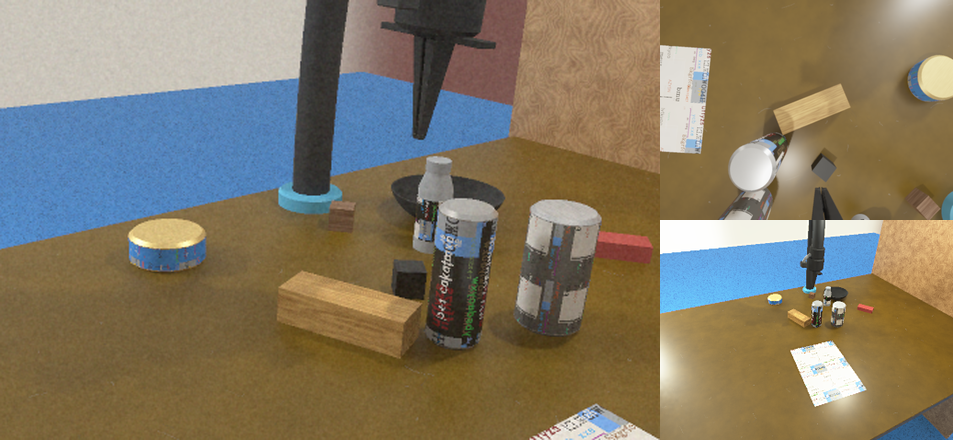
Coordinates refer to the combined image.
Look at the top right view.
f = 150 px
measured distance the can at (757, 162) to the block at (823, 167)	139mm
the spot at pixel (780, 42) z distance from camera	305mm
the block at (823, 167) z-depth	262mm
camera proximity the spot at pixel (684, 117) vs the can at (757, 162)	the can at (757, 162)
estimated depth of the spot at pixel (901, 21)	313mm
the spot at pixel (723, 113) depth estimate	295mm
